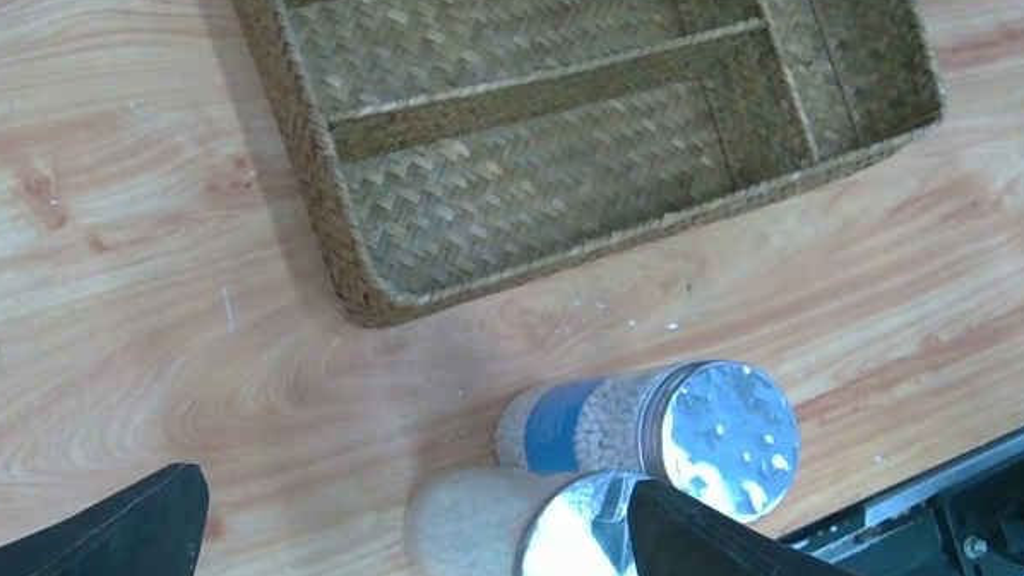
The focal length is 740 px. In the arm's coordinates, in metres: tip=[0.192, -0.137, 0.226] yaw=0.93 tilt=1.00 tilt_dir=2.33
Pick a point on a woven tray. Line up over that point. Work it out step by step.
Woven tray: at (533, 120)
Where the gripper would land: (300, 478)
Gap right in the image ≈ 0.119 m
Gap up in the image ≈ 0.196 m
Image right, in the arm's axes = (cos(yaw), sin(yaw)) = (cos(0.93), sin(0.93)) = (0.598, 0.802)
Image up, in the arm's axes = (-sin(yaw), cos(yaw)) = (-0.802, 0.598)
Move = gap right × image right + gap up × image up = 0.119 × (0.598, 0.802) + 0.196 × (-0.802, 0.598) = (-0.086, 0.213) m
New position = tip + move = (0.192, -0.137) + (-0.086, 0.213) = (0.106, 0.076) m
Distance to move = √((-0.086)² + 0.213²) = 0.230 m
Lined up already (within 0.02 m)? 0.230 ≥ 0.02, so no
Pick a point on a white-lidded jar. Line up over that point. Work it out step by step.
White-lidded jar: at (689, 422)
Where the gripper would land: (300, 478)
Gap right in the image ≈ 0.113 m
Gap up in the image ≈ 0.022 m
Image right, in the arm's axes = (cos(yaw), sin(yaw)) = (cos(0.93), sin(0.93)) = (0.598, 0.802)
Image up, in the arm's axes = (-sin(yaw), cos(yaw)) = (-0.802, 0.598)
Move = gap right × image right + gap up × image up = 0.113 × (0.598, 0.802) + 0.022 × (-0.802, 0.598) = (0.050, 0.104) m
New position = tip + move = (0.192, -0.137) + (0.050, 0.104) = (0.242, -0.033) m
Distance to move = √(0.050² + 0.104²) = 0.115 m
Lined up already (within 0.02 m)? 0.115 ≥ 0.02, so no
